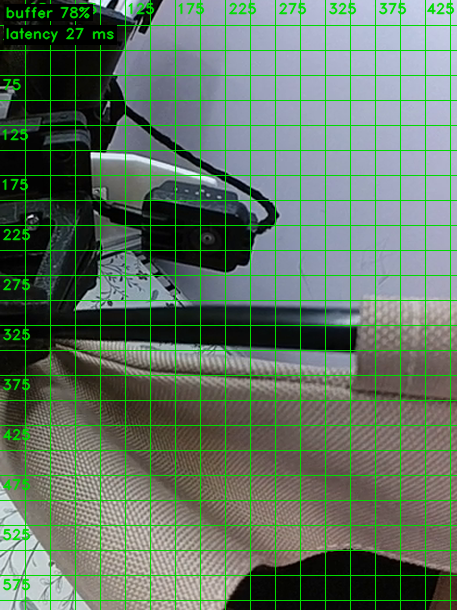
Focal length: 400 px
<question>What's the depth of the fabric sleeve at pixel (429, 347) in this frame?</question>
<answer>49 millimeters</answer>
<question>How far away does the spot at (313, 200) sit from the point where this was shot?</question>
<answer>494 millimeters</answer>
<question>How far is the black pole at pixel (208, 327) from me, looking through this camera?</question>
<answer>62 millimeters</answer>
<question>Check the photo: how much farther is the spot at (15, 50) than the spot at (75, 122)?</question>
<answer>27 millimeters</answer>
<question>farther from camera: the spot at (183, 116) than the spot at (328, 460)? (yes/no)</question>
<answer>yes</answer>
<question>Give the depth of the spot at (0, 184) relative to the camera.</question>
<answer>150 millimeters</answer>
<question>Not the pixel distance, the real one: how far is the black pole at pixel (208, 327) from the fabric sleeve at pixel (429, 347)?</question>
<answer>33 millimeters</answer>
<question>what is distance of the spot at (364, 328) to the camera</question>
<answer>52 millimeters</answer>
